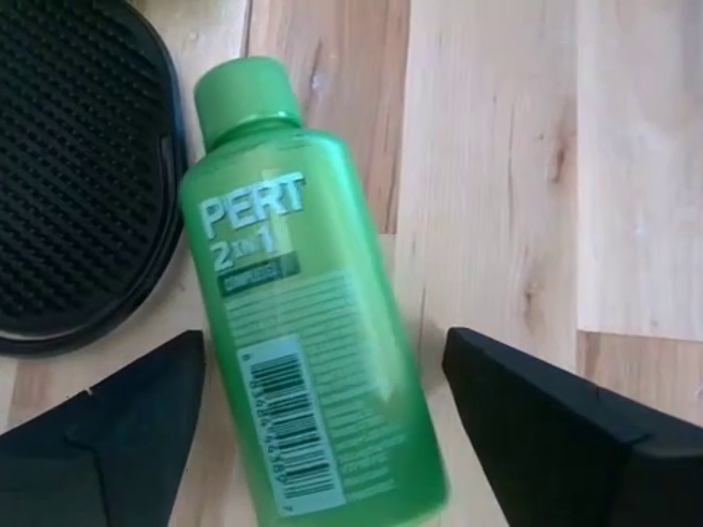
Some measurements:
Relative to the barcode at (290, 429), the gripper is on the right.
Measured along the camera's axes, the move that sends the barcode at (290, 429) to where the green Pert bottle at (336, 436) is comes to 0.8cm to the right, 0.1cm down and 0.1cm back.
